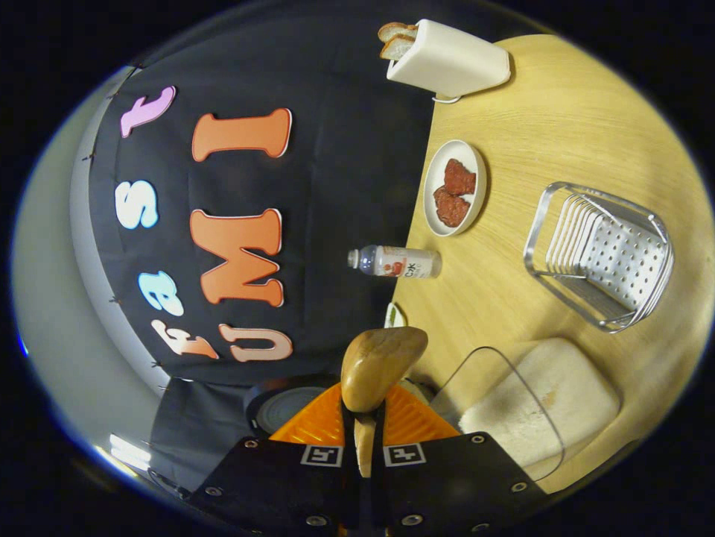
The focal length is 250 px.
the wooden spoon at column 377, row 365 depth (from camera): 94 millimetres
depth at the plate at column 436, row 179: 458 millimetres
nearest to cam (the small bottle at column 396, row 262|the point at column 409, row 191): the small bottle at column 396, row 262
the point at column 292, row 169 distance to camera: 570 millimetres
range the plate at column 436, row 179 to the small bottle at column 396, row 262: 226 millimetres
